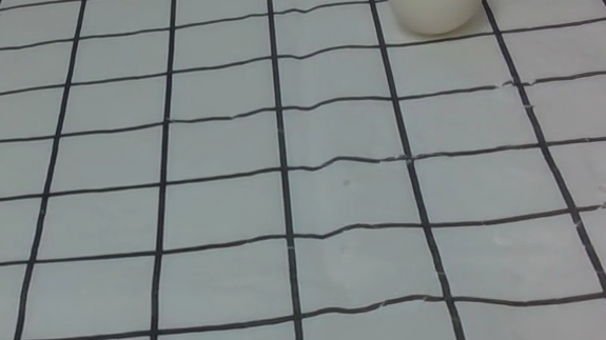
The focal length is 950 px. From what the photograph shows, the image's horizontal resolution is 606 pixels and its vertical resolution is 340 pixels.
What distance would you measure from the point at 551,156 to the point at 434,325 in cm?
9.7

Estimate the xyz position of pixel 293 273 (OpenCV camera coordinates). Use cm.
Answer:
(-0.3, 3.4, 31.2)

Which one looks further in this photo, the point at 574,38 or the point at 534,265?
the point at 574,38

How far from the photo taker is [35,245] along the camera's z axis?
32.5 centimetres

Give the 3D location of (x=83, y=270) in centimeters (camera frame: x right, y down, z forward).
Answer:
(-7.3, 3.4, 31.3)

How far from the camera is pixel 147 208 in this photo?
338 millimetres

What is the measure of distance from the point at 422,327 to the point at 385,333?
0.011 metres

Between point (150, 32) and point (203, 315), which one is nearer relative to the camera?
point (203, 315)

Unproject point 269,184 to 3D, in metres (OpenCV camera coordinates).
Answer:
(-0.012, 0.005, 0.350)

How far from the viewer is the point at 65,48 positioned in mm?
435

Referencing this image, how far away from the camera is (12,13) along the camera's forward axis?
0.464 metres

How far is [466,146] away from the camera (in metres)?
0.363

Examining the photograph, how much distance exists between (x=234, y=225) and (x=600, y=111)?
0.492ft

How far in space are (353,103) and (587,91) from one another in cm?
8.9

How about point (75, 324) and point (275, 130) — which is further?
point (275, 130)

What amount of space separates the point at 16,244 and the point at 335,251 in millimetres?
111

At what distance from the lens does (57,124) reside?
0.385 metres

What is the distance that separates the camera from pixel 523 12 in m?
0.447

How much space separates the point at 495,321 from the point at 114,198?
5.50 inches

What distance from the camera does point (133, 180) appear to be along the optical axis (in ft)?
1.156

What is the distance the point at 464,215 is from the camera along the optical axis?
0.333 m
